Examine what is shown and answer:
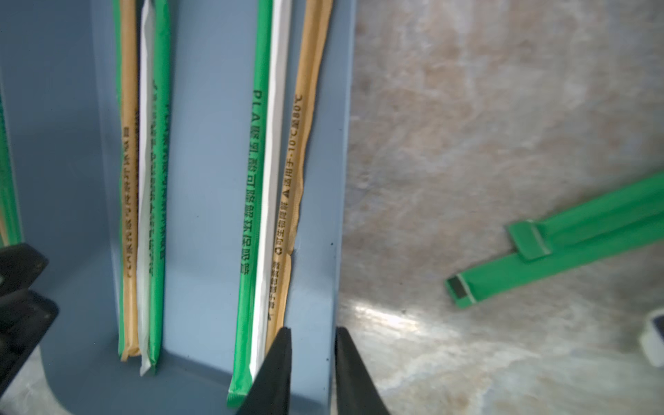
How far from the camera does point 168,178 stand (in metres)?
0.15

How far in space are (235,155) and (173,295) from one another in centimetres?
10.3

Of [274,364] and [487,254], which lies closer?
[274,364]

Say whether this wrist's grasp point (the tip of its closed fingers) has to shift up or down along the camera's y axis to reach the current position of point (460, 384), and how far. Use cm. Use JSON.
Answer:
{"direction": "down", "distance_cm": 3.1}

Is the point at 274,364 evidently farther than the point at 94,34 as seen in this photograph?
No

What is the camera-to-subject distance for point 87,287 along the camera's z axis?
157mm

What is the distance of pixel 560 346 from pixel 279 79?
170 mm

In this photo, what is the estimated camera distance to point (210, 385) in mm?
159

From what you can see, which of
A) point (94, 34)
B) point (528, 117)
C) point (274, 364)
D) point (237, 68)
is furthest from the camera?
point (94, 34)

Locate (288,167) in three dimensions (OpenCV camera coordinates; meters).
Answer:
(-0.016, -0.019, 0.120)

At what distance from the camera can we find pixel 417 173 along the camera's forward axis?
0.11 metres

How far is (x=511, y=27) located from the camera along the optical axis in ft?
0.30

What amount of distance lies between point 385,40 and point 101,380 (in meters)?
0.26

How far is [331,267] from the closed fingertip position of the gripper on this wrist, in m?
0.04

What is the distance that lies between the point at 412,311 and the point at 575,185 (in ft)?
0.27

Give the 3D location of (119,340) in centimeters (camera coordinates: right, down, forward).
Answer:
(-14.7, 9.2, 17.2)

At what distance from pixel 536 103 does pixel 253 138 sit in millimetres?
125

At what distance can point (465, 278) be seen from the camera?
10.6cm

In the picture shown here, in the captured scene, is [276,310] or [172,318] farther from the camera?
[172,318]

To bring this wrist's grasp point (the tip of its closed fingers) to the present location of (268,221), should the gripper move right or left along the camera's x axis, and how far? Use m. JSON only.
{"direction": "left", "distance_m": 0.028}

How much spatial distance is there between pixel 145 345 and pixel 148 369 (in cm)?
1.6

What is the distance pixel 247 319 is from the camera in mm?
143

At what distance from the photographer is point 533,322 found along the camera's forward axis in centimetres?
10.2

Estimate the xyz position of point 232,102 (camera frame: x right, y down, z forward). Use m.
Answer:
(-0.046, -0.053, 0.126)

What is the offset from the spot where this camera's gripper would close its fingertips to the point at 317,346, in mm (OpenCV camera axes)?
(-1, 25, 41)

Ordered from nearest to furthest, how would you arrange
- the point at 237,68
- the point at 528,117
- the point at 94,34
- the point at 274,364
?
the point at 274,364 → the point at 528,117 → the point at 237,68 → the point at 94,34

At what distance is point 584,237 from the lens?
0.09 m
